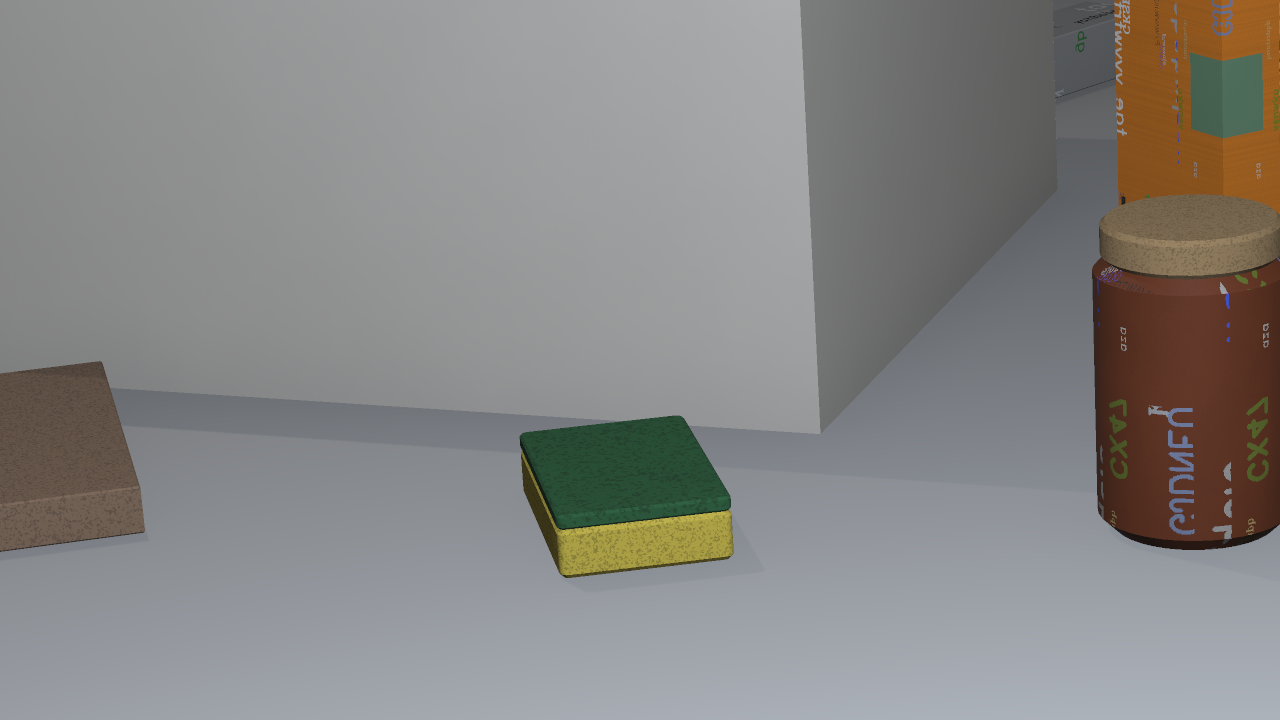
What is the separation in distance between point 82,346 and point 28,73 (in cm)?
12.9

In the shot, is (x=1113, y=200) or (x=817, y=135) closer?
(x=817, y=135)

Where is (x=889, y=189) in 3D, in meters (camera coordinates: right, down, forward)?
(0.112, -0.076, 1.622)

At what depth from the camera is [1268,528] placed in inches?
54.73

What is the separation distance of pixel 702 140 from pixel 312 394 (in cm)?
23.1

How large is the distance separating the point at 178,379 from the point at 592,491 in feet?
1.016

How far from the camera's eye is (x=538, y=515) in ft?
4.761

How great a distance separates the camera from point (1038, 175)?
186.3cm

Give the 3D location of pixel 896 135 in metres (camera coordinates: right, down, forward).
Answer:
(0.115, -0.101, 1.627)

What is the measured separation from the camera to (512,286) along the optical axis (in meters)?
1.579

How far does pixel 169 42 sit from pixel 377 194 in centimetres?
11.6

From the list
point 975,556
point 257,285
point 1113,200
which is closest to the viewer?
point 975,556

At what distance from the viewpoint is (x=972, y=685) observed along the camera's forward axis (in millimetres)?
1278

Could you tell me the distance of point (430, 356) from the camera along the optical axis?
1.604 metres

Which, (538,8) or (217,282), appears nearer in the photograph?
(538,8)

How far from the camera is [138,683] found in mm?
1326

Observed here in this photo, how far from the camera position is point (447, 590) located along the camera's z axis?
4.584 feet
